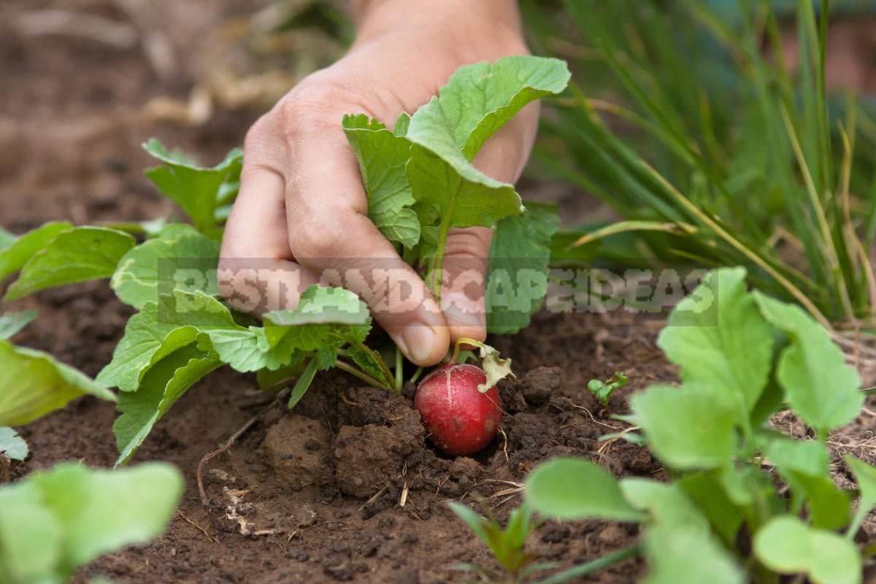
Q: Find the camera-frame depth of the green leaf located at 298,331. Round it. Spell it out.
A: Thirty-four centimetres
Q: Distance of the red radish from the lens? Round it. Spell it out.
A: Thirty-five centimetres
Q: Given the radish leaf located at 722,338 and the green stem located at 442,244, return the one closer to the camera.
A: The radish leaf
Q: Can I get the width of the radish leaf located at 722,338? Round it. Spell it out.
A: Three centimetres
